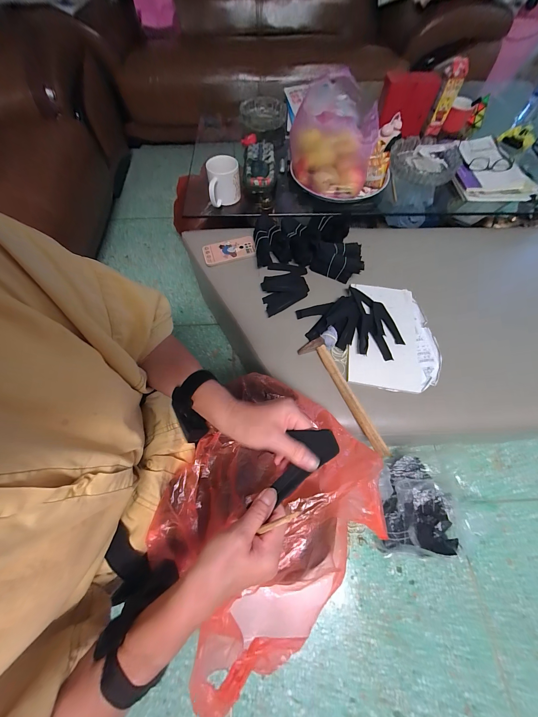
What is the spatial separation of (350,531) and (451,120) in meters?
1.44

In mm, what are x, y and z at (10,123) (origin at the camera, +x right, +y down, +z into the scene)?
(-1073, -977, 1048)

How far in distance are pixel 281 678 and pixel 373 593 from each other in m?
0.32

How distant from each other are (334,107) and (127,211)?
1.14 m

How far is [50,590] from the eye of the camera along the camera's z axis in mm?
202

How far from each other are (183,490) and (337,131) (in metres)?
0.94

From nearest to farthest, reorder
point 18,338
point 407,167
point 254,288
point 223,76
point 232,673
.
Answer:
point 18,338
point 232,673
point 254,288
point 407,167
point 223,76

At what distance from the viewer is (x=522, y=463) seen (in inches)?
34.15

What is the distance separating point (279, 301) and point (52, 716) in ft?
2.21

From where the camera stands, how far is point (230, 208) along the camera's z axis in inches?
31.01

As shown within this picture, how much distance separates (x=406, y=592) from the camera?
73.0 centimetres

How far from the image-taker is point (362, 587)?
733mm

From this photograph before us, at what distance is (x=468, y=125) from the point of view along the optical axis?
92.6 cm

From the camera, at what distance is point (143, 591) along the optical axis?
291mm

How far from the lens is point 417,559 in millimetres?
756

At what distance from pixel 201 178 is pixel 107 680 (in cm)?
133.0

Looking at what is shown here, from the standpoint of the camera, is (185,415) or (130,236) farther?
(130,236)

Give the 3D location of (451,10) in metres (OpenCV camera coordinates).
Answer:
(0.767, -1.468, 1.064)

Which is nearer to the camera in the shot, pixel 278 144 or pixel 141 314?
pixel 141 314

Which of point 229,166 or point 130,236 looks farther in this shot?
point 130,236

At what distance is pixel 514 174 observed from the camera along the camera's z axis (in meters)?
0.79

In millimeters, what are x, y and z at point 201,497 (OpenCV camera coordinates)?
(-99, 206, 372)

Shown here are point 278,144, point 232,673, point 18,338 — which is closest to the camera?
point 18,338
